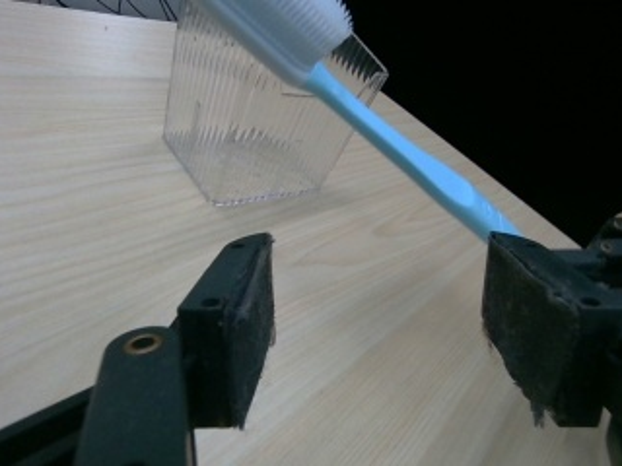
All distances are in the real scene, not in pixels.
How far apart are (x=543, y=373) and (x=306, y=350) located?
160mm

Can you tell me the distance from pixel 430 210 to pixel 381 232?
0.275ft

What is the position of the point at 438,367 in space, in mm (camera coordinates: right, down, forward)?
(77, 82, 249)

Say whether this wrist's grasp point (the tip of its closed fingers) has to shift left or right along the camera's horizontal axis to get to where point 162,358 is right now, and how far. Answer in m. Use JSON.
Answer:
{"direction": "left", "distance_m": 0.042}

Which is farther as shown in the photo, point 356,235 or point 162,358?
point 356,235

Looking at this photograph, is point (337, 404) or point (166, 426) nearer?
point (166, 426)

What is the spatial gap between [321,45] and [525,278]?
0.526 feet

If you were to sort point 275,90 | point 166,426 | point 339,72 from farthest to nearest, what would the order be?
1. point 339,72
2. point 275,90
3. point 166,426

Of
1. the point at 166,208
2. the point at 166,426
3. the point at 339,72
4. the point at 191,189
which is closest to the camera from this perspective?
the point at 166,426

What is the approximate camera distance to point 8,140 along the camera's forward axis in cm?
25.2

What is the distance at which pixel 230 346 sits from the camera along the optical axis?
0.235ft

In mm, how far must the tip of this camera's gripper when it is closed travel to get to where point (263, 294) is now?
35

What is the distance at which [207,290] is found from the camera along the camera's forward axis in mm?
77

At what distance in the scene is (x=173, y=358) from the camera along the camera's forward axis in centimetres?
6.6

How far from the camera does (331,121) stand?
0.278 m

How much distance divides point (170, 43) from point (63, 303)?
32.5 cm

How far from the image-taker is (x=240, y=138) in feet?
0.799

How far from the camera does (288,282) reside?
0.254 meters

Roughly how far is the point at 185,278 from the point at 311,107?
0.123 metres

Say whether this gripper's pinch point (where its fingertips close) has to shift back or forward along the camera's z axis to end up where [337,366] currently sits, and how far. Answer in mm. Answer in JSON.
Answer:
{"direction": "forward", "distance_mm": 110}

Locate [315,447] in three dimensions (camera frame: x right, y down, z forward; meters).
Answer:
(0.002, 0.095, 0.187)

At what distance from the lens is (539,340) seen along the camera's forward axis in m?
0.075

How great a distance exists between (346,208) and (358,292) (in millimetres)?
87

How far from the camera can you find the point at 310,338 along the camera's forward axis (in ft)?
0.751

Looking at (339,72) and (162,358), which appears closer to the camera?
(162,358)

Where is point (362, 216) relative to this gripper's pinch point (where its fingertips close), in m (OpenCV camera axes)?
(0.023, -0.021, 0.226)

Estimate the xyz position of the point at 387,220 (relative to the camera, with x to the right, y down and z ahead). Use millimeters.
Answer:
(64, -11, 348)
